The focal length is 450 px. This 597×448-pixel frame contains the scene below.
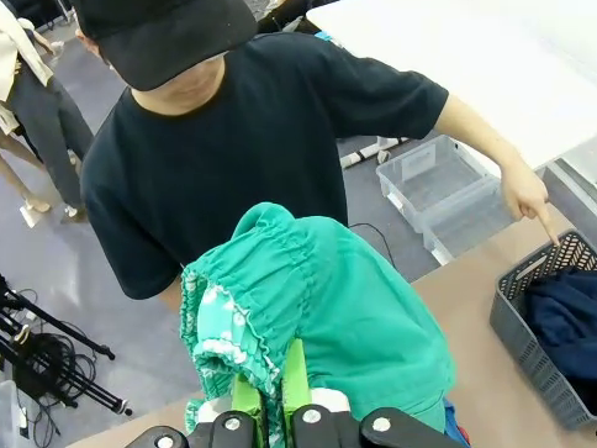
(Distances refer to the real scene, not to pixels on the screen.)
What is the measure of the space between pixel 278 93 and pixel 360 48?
3.127 ft

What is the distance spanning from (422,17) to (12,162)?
3.182 metres

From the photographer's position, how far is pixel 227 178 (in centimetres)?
63.4

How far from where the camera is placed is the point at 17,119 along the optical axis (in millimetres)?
1970

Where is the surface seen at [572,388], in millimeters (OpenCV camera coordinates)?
(445, 259, 590)

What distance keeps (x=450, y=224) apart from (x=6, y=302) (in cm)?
186.0

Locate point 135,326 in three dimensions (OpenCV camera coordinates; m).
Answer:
(-0.757, 0.473, 1.939)

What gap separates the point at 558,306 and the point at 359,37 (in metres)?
1.200

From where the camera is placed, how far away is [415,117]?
0.716 meters

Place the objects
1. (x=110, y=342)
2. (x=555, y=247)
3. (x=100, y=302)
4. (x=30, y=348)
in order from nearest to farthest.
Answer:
(x=555, y=247)
(x=30, y=348)
(x=110, y=342)
(x=100, y=302)

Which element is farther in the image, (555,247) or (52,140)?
(52,140)

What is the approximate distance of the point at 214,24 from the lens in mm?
394

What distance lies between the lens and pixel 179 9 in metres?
0.378

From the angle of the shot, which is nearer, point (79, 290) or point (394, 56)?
point (394, 56)

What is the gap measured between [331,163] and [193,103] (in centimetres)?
26.6

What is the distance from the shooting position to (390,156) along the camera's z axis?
7.668 feet

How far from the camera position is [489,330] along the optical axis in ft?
2.532

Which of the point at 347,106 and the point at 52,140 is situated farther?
the point at 52,140

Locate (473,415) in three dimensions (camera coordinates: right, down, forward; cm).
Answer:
(30.3, 32.5, 67.9)

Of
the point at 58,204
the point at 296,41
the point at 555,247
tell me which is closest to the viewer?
the point at 296,41

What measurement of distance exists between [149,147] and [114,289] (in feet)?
5.664

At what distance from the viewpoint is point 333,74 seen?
2.152 feet

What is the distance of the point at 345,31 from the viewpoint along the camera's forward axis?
1.546 metres
